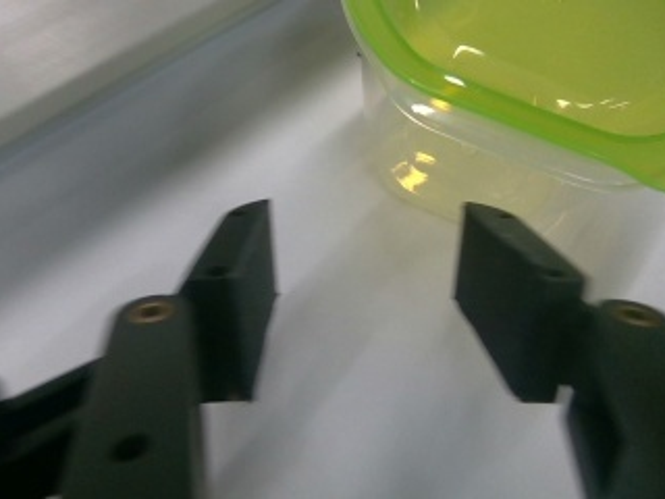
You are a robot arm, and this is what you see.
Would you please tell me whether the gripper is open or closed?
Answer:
Open
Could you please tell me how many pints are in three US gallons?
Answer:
24 pints
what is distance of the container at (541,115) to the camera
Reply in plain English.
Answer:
It's 8.8 cm away.
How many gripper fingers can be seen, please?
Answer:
Two
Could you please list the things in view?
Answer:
Clear container with green lid, black gripper fingers, pale surface, whitish straight-edged object
